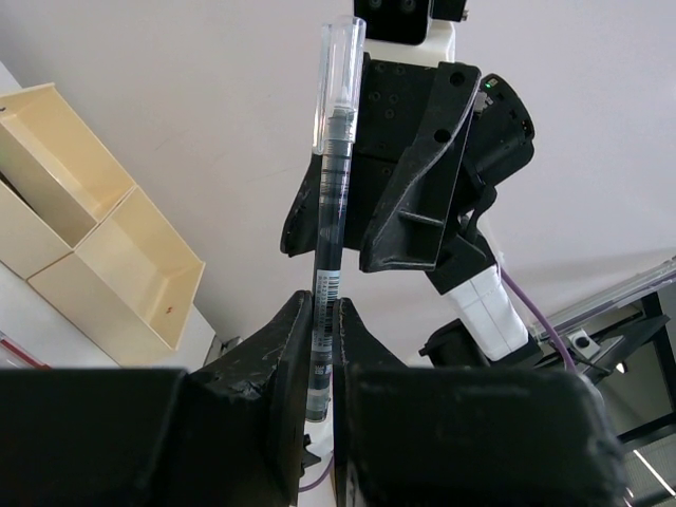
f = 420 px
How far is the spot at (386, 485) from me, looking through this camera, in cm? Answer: 2.8 cm
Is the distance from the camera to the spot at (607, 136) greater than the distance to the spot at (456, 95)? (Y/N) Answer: Y
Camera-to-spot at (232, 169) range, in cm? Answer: 73.0 cm
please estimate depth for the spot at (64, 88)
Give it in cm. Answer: 66.6 cm
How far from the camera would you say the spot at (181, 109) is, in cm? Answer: 68.8 cm
